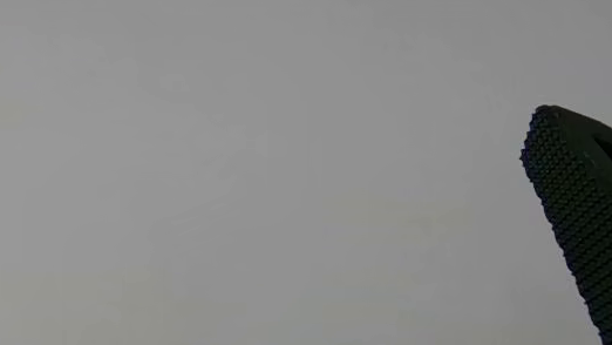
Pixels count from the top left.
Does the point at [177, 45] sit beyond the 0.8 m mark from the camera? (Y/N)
N
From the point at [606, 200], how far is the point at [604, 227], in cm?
0.4
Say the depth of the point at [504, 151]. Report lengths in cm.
36.4
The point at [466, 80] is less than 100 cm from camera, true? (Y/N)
Y
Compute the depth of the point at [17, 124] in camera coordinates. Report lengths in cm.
34.2
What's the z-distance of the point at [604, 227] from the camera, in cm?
10.7
